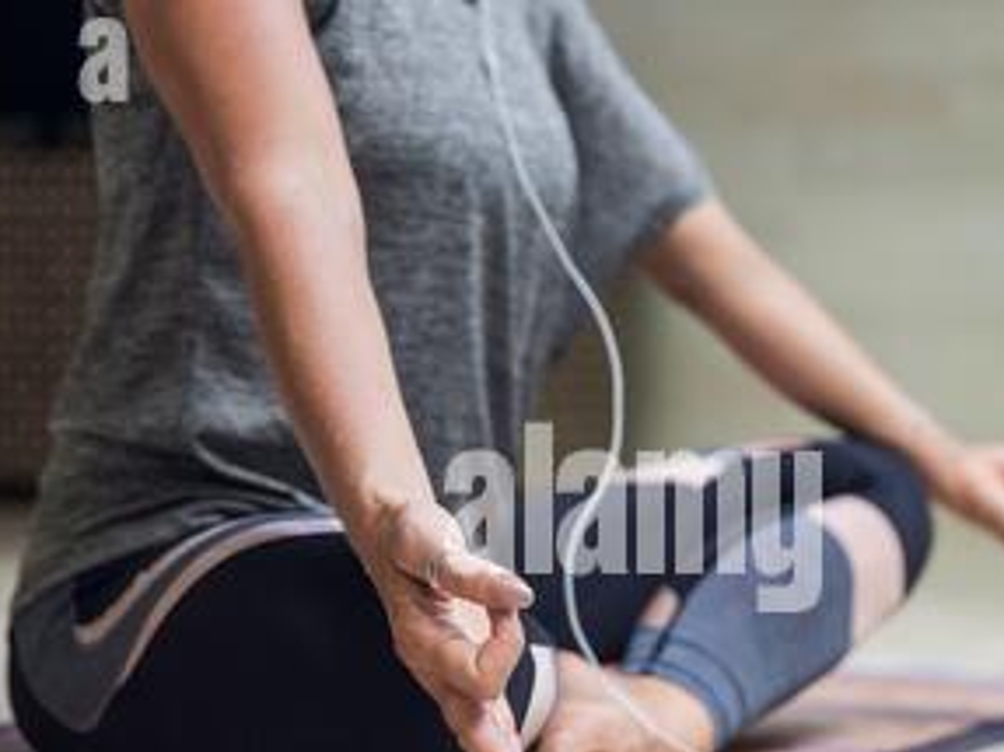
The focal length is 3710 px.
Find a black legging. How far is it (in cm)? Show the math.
Pixel: (369, 722)
Opposite edges: (33, 743), (921, 561)
Size in the image = √((921 - 33)² + (743 - 561)²) = 906 px
Actual size ≈ 52.1 cm
Depth = focal length × actual size / size in the image = 3710 × 52.1 / 906 = 213.3 cm
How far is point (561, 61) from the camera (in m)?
2.480
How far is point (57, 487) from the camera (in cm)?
227.0
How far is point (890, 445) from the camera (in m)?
2.671
